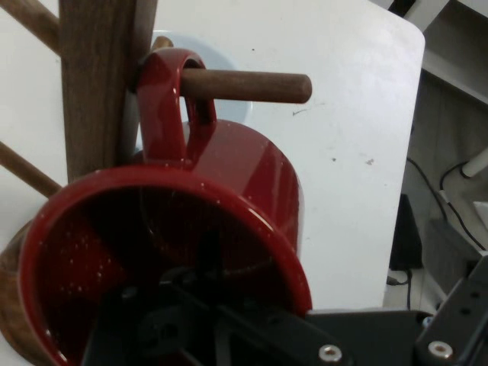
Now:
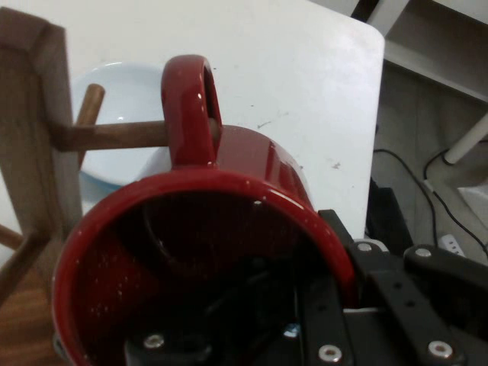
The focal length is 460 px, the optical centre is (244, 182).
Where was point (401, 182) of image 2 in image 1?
[416, 191]
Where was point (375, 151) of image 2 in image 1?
hidden
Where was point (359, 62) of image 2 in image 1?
[399, 59]
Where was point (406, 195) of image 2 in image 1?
[421, 204]
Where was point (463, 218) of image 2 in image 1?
[476, 233]
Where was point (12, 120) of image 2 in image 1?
[91, 44]
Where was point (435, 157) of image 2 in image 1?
[453, 168]
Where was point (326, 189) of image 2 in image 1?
[358, 184]
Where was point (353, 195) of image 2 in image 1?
[385, 193]
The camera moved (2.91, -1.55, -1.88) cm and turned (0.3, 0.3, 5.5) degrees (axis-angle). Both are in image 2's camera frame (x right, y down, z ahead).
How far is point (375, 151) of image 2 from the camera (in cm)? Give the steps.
In image 1: hidden, so can't triangulate
Depth by eye ≈ 133.0 cm
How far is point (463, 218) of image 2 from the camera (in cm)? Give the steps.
In image 1: (476, 233)
Lens distortion: small
Corrected for the turn = (476, 233) rotated by (-0.3, -0.3, -5.5) degrees = (477, 213)
Parallax in x = 477 - 463 = 14 px
Pixels from centre = 477 - 244 = 233 px
Depth = (focal length × move right - pixels from centre × move ahead) / parallax = (460 × 2.91 - 233 × (-1.88)) / 14 = (1338.6 - (-438.04)) / 14 = 1776.64 / 14 = 126.9 cm
